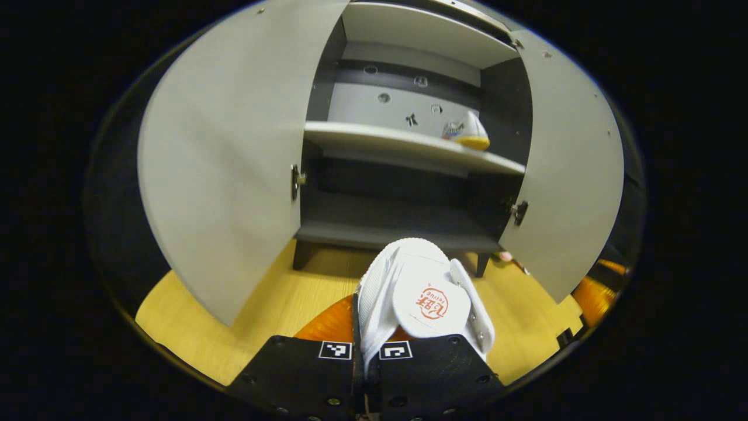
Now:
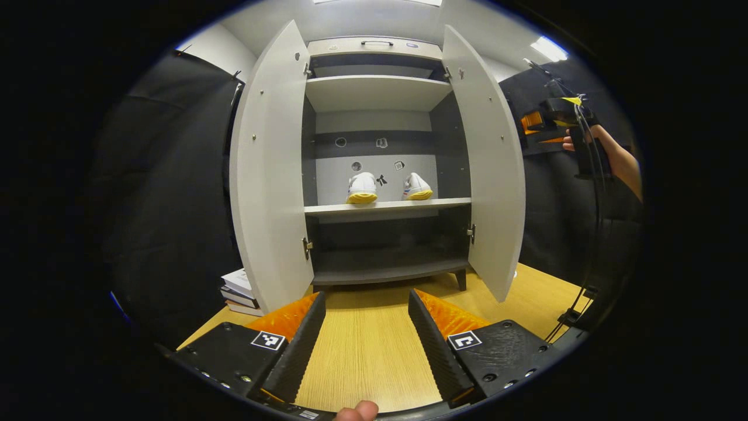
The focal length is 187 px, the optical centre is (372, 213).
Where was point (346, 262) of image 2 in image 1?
[346, 215]
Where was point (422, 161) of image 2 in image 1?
[464, 113]
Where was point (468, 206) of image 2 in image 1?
[518, 176]
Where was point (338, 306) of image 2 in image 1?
[324, 271]
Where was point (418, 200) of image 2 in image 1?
[469, 148]
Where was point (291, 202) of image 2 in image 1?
[288, 114]
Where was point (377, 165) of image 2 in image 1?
[410, 102]
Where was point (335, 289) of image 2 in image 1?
[324, 248]
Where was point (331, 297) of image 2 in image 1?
[316, 259]
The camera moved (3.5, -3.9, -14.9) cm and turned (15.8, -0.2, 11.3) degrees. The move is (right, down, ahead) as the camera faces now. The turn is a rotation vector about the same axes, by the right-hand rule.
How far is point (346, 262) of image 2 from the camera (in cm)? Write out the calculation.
Same point in image 1: (346, 215)
Lens distortion: too large to triangulate
Depth by eye ≈ 55.7 cm
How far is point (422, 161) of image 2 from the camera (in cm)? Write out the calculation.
Same point in image 1: (464, 113)
Lens distortion: too large to triangulate
Depth by eye ≈ 71.2 cm
